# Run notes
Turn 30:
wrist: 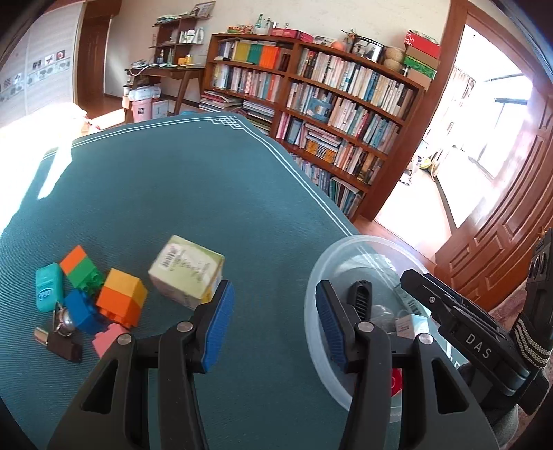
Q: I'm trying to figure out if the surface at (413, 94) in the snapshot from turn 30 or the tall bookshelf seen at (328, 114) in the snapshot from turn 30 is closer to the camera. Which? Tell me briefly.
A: That's the surface at (413, 94) in the snapshot from turn 30.
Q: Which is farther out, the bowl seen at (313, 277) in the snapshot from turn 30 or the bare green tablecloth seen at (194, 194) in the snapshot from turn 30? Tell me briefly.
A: It's the bare green tablecloth.
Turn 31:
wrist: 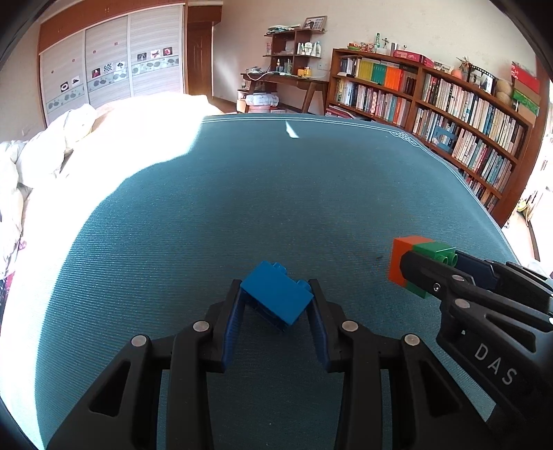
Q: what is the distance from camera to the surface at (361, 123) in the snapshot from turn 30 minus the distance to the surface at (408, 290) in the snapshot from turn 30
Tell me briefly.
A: By about 941 mm.
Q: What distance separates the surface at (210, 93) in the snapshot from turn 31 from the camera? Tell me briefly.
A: About 3790 mm.
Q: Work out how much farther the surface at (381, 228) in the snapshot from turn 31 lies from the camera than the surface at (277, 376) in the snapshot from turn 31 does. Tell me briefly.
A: I'd say 85 mm.
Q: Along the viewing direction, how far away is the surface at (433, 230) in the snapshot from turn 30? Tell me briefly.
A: The depth is 1909 mm.
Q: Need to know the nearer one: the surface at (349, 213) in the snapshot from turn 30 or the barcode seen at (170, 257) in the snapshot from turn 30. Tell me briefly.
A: I'd say the barcode seen at (170, 257) in the snapshot from turn 30.
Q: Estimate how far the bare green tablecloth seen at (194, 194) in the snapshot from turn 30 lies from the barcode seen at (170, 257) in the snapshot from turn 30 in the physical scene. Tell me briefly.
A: Roughly 132 mm.
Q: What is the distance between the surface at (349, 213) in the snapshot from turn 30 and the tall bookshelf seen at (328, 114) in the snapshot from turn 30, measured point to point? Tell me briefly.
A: 695 mm or so.
